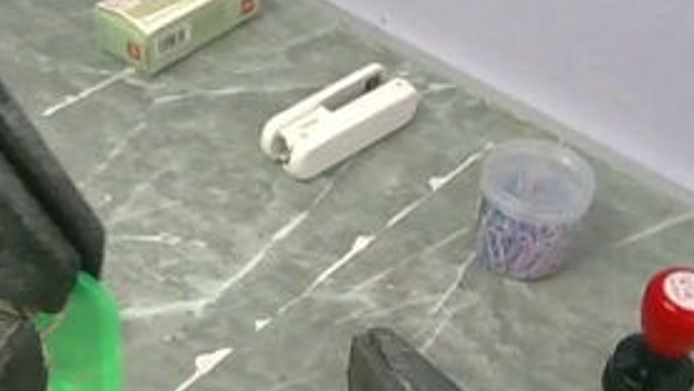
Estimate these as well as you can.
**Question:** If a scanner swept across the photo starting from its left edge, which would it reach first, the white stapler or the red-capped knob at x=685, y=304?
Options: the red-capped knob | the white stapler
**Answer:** the white stapler

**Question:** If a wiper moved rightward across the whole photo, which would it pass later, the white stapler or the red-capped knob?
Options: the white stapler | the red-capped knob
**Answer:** the red-capped knob

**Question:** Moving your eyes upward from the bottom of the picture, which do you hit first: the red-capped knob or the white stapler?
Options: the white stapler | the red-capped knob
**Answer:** the red-capped knob

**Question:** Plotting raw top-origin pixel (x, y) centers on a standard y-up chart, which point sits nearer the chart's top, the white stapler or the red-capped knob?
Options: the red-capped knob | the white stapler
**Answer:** the red-capped knob

